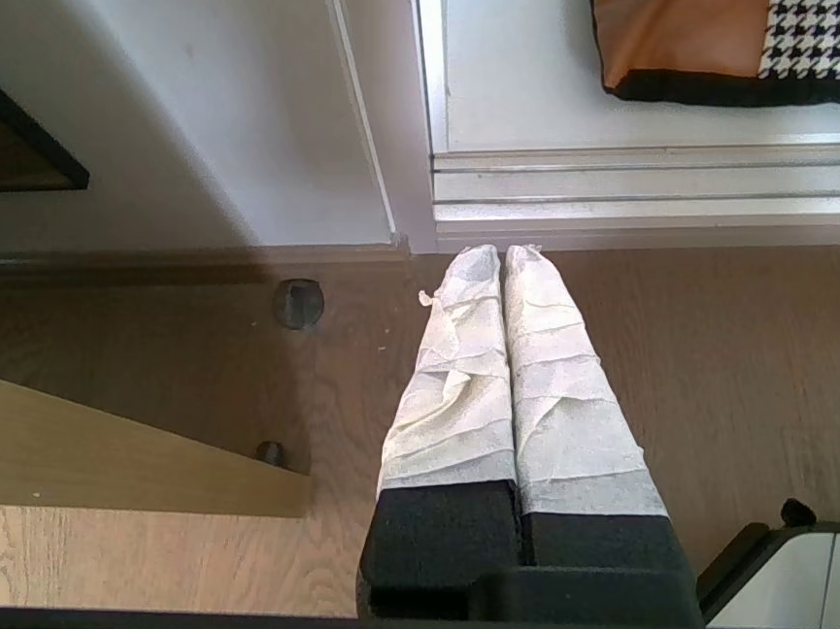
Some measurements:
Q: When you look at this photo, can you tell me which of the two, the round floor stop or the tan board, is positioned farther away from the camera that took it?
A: the round floor stop
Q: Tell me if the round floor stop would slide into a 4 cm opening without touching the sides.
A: no
